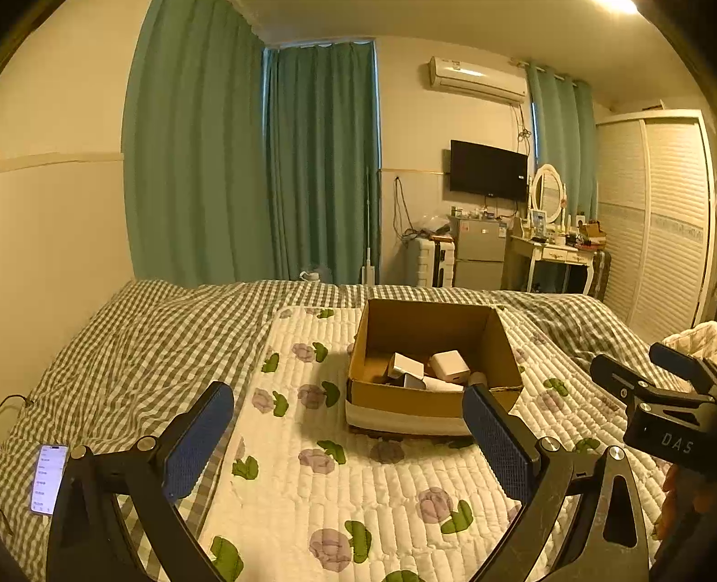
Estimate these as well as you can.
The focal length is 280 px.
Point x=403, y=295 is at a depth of 69.5 centimetres.
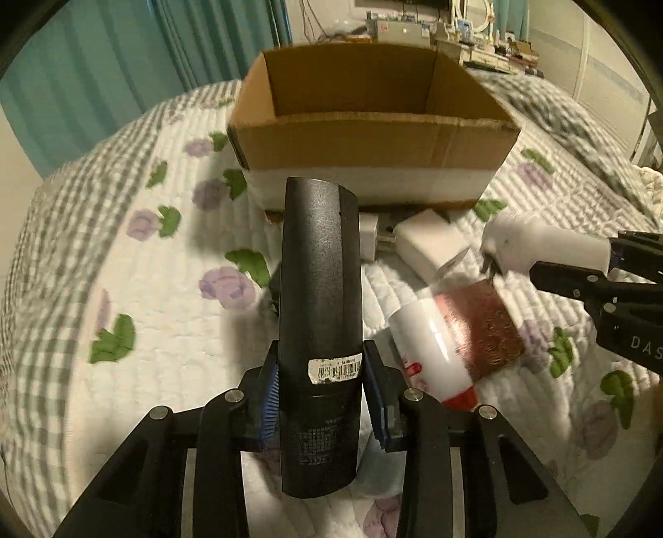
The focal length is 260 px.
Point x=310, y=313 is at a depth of 9.5 centimetres.
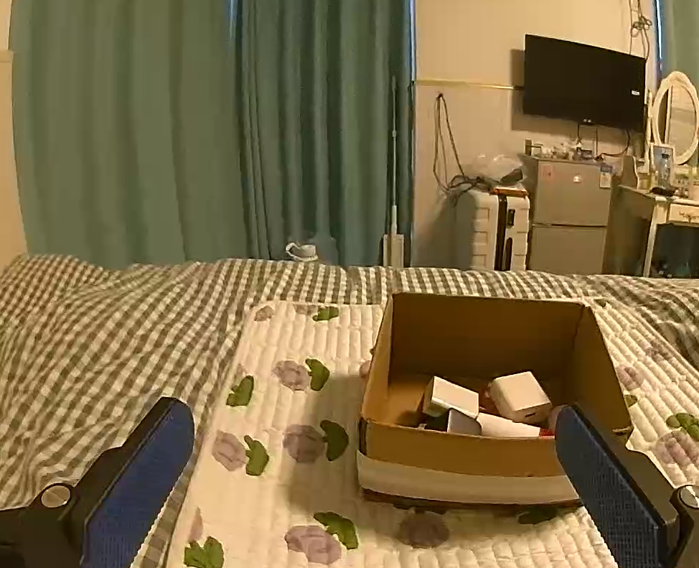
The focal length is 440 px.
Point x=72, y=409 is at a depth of 34.3 centimetres.
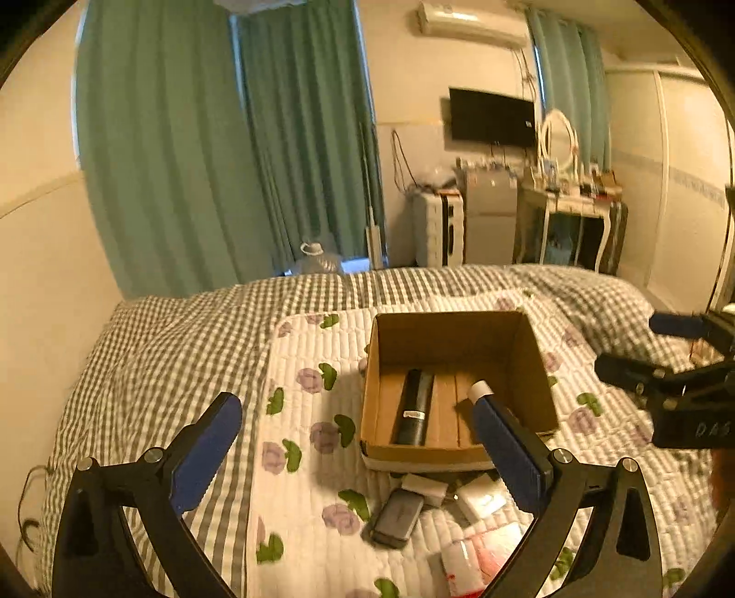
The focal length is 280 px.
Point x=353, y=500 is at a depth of 29.3 centimetres.
